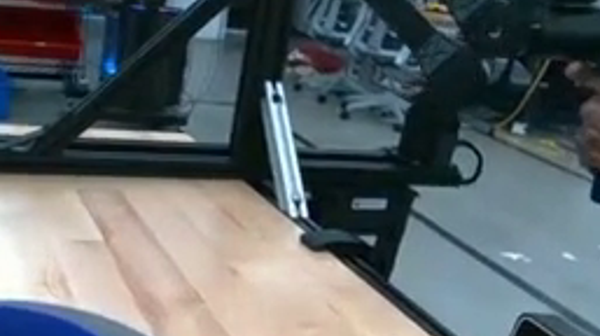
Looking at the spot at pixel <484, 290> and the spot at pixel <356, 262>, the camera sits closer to the spot at pixel <356, 262>.
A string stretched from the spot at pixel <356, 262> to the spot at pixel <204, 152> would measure two hundred fifty millimetres.
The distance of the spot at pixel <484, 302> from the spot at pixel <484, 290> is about one hundred four millimetres.
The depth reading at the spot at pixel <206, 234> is six hundred fifty-four millimetres.
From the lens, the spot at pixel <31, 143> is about seven hundred twenty-four millimetres away.
